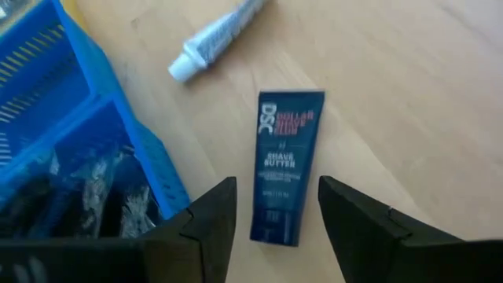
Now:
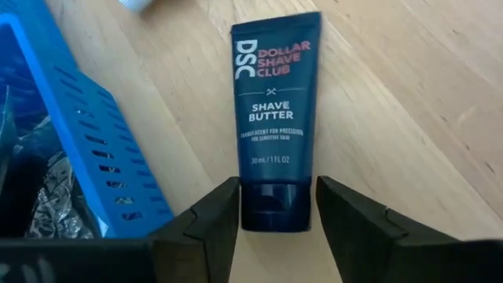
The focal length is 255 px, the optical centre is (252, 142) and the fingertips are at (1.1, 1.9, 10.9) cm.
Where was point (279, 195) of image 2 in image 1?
[278, 218]
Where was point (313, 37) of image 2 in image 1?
[317, 109]
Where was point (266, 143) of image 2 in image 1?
[274, 182]
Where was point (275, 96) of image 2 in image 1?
[284, 149]
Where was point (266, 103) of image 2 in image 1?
[277, 153]
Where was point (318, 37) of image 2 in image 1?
[320, 110]
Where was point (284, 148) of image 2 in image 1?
[286, 187]
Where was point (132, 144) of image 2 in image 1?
[177, 179]
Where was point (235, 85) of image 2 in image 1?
[257, 137]
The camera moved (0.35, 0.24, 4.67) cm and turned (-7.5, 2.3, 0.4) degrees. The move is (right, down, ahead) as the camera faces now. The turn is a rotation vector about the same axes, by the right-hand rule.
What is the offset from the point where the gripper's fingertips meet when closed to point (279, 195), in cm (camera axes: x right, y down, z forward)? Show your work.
Same point in image 1: (278, 218)
Lens distortion: small, but the parallax is too slight for a reliable depth
Depth by eye ≈ 9.6 cm
Right of the camera = (x − centre x) × depth ÷ focal length = (279 − 252) × 9.6 ÷ 255 = 1.0 cm
Down from the camera = (y − centre y) × depth ÷ focal length = (195 − 142) × 9.6 ÷ 255 = 2.0 cm
From the fingertips = (right, down, depth) − fingertips = (1.0, 2.0, 9.6) − (1.1, 1.9, 10.9) = (-0.1, 0.1, -1.3) cm
Would closing now pinch that exact spot? yes
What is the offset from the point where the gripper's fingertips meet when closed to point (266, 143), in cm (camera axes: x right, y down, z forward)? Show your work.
Same point in image 1: (274, 182)
Lens distortion: small
Without the rotation = (274, 182) rotated by (7.5, -2.3, -0.4) degrees = (264, 148)
Shift in y = 148 − 143 = 5 px, too small to triangulate
Depth by eye ≈ 10.1 cm
Right of the camera = (x − centre x) × depth ÷ focal length = (266 − 252) × 10.1 ÷ 255 = 0.6 cm
Down from the camera = (y − centre y) × depth ÷ focal length = (143 − 142) × 10.1 ÷ 255 = 0.0 cm
From the fingertips = (right, down, depth) − fingertips = (0.6, 0.0, 10.1) − (1.1, 1.9, 10.9) = (-0.5, -1.9, -0.8) cm
Would closing now pinch that exact spot? no
